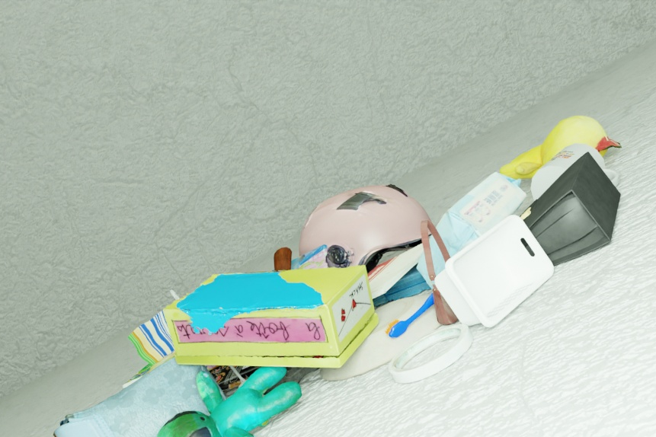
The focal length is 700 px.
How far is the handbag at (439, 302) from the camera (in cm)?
78.6
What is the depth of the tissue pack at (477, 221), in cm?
95.5
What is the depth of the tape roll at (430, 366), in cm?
71.8
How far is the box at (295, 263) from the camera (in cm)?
109.8
